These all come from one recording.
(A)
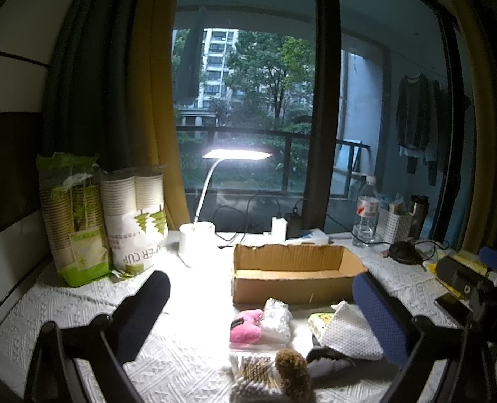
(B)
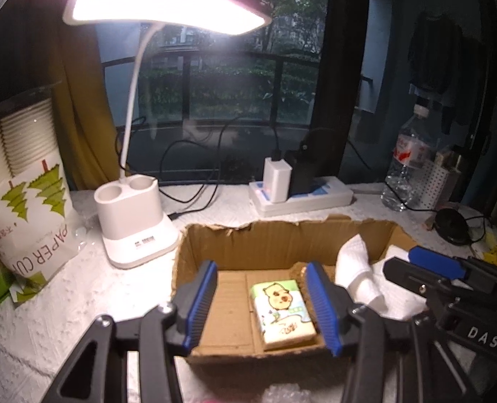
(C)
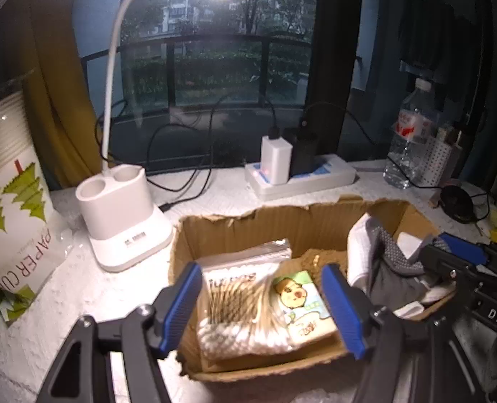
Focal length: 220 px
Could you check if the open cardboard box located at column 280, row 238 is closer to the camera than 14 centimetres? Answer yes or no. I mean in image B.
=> No.
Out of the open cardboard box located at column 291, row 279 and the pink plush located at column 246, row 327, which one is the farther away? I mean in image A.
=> The open cardboard box.
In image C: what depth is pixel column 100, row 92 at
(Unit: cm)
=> About 29.5 centimetres.
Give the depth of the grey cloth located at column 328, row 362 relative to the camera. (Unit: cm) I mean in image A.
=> About 22.4 centimetres.
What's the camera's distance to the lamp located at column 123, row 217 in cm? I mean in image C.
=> About 22.6 centimetres.
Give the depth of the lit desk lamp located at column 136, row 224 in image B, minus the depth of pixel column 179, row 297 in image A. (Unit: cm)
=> -11.0 centimetres.
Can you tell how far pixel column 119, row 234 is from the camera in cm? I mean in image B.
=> About 25.1 centimetres.
